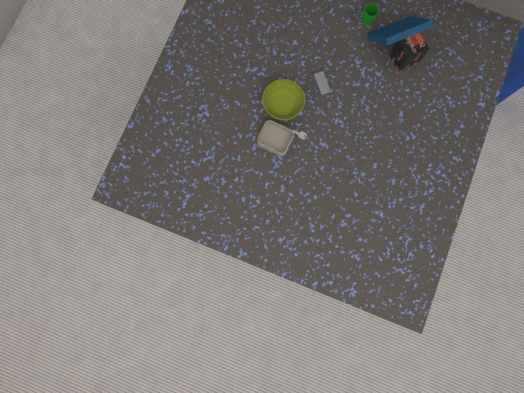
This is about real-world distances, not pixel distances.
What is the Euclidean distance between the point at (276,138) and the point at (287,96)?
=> 12 cm
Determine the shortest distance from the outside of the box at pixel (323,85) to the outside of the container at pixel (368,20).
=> 19 cm
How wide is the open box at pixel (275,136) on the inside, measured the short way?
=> 7 cm
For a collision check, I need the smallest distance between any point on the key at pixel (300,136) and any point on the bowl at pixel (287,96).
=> 3 cm
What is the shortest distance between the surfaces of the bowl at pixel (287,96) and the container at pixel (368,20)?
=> 27 cm
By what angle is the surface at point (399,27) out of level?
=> 50 deg
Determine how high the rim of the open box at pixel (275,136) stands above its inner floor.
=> 2 cm
